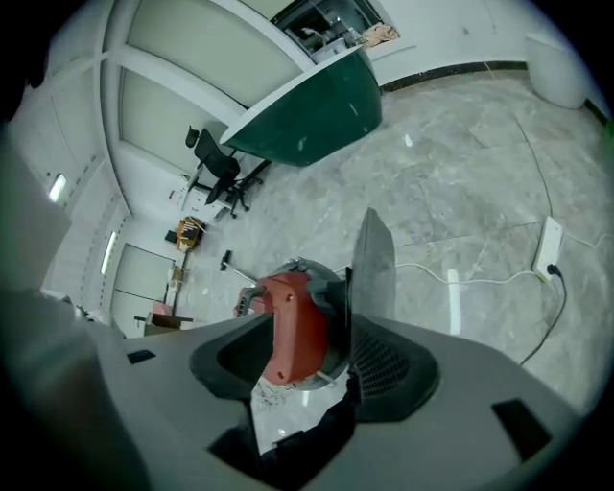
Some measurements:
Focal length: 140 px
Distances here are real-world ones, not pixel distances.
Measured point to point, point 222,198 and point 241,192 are 0.54 meters apart.
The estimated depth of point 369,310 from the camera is 0.17 meters.
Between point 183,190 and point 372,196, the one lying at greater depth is point 183,190.
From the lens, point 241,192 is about 1.77 meters away.
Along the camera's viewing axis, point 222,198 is 2.04 meters out.
